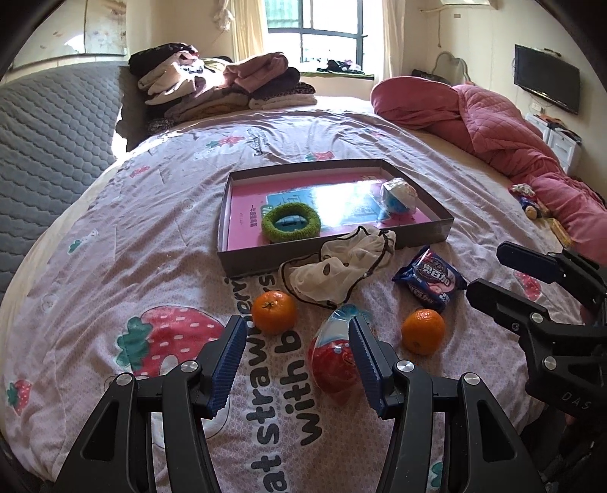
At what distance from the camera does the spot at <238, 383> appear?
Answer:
16.4cm
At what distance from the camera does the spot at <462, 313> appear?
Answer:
20.0cm
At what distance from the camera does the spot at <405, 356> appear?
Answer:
17.7cm
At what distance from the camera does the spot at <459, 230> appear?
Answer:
29.8cm
